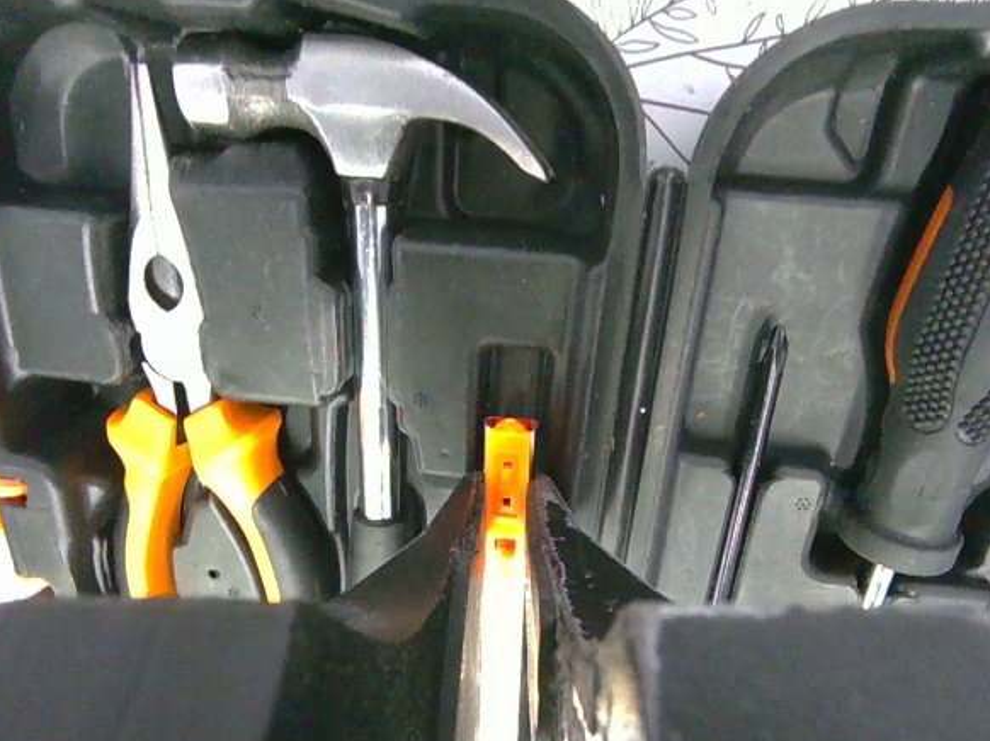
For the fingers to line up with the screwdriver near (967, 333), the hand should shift 0.083 m right.
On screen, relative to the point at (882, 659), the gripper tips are higher.
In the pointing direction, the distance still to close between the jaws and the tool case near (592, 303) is 0.016 m.
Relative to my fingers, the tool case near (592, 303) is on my right.
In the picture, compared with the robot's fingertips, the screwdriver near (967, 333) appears higher.
